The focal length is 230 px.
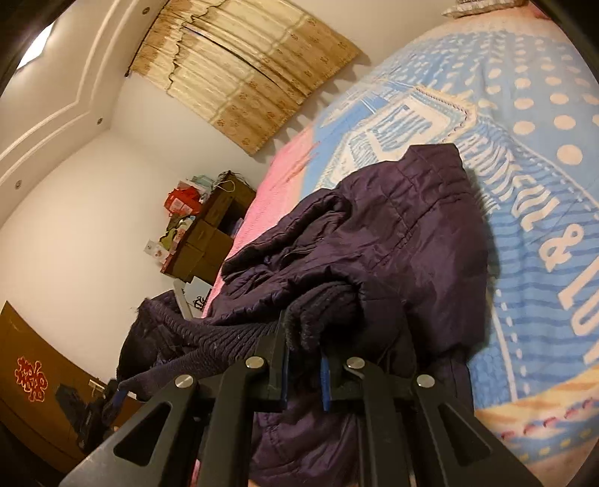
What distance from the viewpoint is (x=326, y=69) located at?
1338 millimetres

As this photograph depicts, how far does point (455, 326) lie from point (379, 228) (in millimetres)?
121

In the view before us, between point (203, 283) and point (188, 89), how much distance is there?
180.0 cm

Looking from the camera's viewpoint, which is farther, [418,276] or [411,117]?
[411,117]

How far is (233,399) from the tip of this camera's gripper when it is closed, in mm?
75

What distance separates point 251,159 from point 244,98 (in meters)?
0.65

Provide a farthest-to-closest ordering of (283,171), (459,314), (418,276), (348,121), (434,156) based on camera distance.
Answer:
(283,171) > (348,121) > (434,156) > (418,276) > (459,314)

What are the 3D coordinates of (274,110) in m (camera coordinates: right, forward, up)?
(-0.227, 1.663, 1.250)

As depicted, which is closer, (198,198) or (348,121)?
(348,121)

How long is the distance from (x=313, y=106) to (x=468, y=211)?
1.97 m

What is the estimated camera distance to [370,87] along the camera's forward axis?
0.67m

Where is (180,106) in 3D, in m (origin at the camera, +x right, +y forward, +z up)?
(-1.182, 1.653, 1.472)

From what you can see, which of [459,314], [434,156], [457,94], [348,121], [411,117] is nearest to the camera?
[459,314]

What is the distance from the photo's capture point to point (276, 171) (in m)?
0.97

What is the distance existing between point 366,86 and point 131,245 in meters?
2.06

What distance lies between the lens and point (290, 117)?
1.70 meters

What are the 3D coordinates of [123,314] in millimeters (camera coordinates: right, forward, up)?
(-1361, 1327, -444)

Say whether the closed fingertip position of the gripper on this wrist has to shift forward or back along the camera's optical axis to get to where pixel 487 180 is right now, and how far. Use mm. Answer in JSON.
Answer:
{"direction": "forward", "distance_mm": 26}

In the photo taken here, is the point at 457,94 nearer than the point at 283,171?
Yes

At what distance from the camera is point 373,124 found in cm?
44.2

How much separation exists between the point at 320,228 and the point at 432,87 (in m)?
0.41

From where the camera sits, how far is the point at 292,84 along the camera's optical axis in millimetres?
1474

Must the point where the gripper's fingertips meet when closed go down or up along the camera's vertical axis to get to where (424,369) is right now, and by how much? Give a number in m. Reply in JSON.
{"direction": "down", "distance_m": 0.034}

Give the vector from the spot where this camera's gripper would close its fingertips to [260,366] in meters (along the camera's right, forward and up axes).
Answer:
(-0.016, -0.054, -0.003)

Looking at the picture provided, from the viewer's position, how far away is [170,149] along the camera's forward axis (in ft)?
6.58

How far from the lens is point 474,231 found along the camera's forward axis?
0.12 metres

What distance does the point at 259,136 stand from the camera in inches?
73.35
